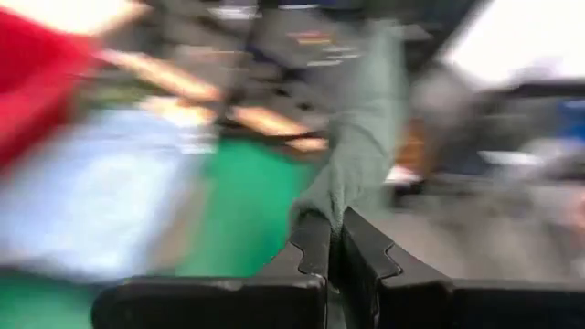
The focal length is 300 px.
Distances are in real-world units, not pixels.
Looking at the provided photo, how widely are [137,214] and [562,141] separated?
2.712 meters

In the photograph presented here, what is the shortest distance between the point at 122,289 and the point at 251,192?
753mm

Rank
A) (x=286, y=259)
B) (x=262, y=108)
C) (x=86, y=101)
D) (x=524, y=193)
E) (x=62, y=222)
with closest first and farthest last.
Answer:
(x=286, y=259), (x=62, y=222), (x=86, y=101), (x=262, y=108), (x=524, y=193)

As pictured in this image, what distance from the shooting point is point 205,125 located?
829 millimetres

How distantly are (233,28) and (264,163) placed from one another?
0.572m

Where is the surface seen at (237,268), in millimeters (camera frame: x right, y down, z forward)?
(-123, 214, 628)

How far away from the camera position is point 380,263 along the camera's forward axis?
6.3cm

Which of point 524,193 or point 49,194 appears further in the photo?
point 524,193

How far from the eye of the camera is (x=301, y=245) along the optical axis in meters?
0.072

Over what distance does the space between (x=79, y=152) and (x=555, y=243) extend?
9.922ft

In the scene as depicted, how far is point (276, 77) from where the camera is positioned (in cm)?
110.9

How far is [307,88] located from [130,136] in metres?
0.714

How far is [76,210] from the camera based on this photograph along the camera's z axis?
449mm

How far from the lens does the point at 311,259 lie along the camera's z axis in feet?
0.214

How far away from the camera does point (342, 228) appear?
85 millimetres

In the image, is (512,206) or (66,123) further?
(512,206)

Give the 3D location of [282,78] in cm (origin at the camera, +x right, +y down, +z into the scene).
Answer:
(-4.6, -33.8, 111.7)

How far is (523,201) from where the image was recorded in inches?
97.22

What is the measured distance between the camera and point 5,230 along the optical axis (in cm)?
40.9

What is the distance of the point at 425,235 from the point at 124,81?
2.240 metres

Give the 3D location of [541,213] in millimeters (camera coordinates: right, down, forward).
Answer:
(1994, 370, 2367)

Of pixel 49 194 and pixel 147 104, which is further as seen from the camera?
pixel 147 104

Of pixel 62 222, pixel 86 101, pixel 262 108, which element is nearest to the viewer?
pixel 62 222
